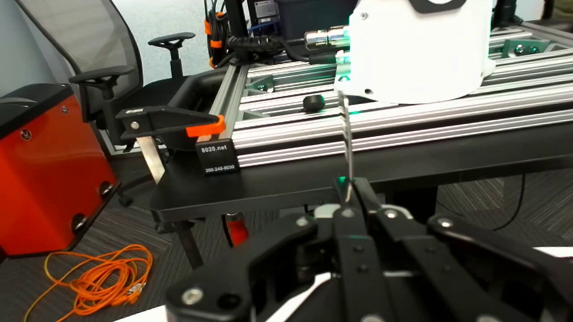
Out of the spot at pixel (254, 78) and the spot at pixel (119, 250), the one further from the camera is the spot at pixel (119, 250).
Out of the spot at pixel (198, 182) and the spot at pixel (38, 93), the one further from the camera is the spot at pixel (38, 93).
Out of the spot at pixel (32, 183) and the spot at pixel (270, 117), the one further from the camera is the spot at pixel (32, 183).
